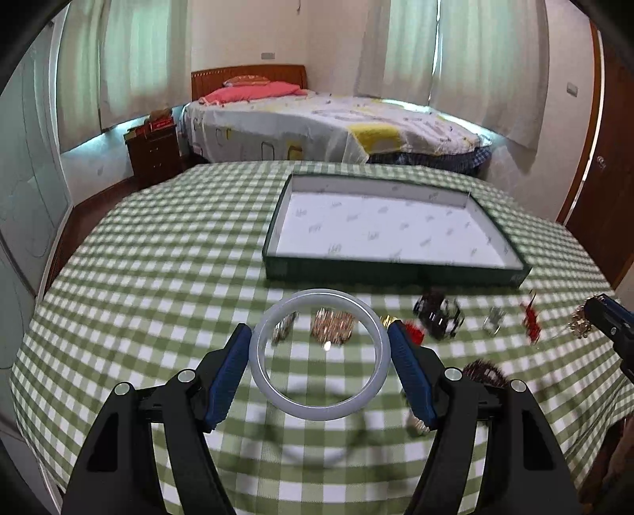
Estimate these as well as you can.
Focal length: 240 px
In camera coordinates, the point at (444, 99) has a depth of 52.5 inches.
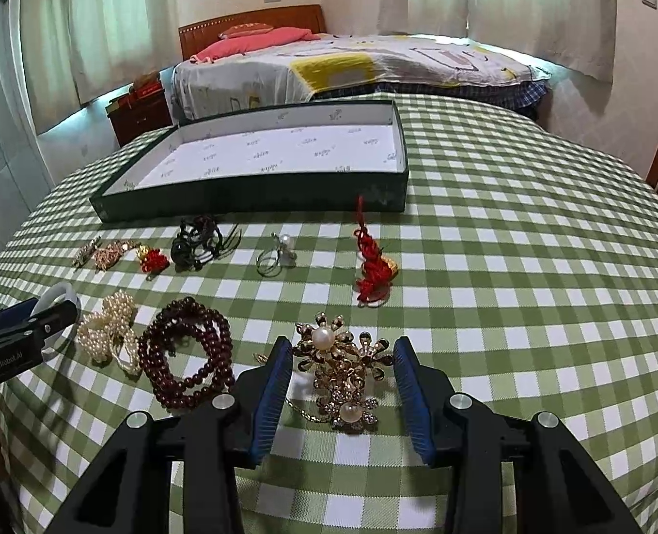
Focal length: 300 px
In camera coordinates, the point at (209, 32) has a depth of 69.2 inches.
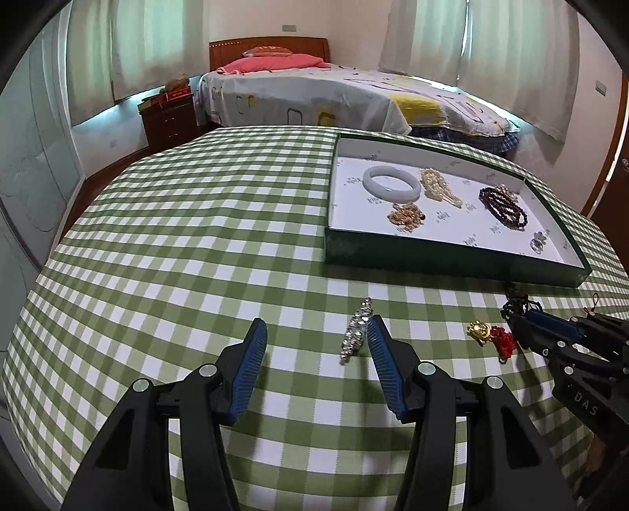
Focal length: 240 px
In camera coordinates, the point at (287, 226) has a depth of 8.5 inches.
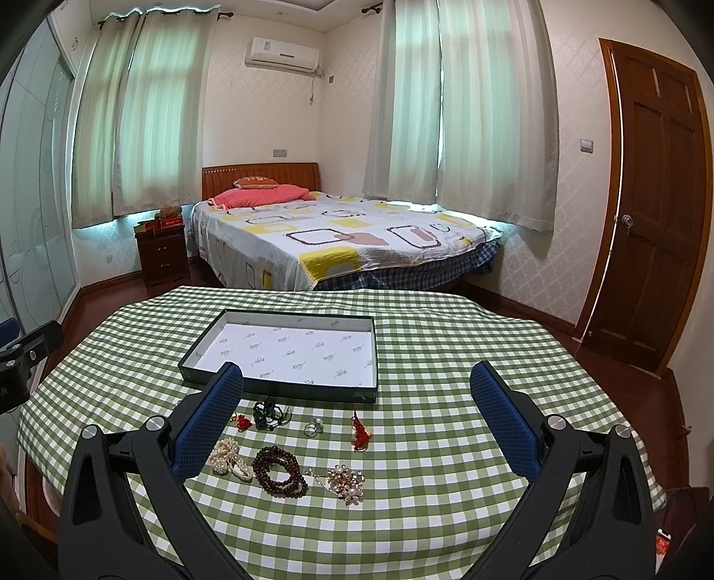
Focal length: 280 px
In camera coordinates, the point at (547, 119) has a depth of 44.7 inches.
